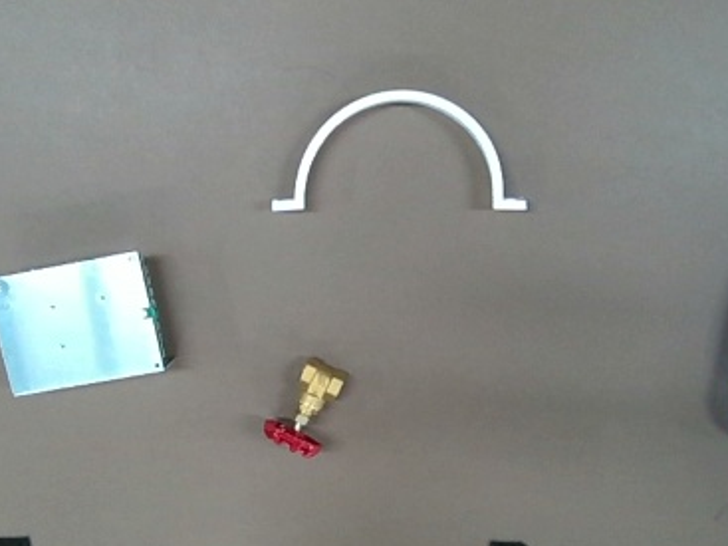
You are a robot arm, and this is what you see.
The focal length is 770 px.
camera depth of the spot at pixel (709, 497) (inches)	26.3
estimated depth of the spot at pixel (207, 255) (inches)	24.8
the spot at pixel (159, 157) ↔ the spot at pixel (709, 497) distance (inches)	21.4
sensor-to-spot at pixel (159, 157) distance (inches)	24.3
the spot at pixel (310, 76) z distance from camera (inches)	24.1
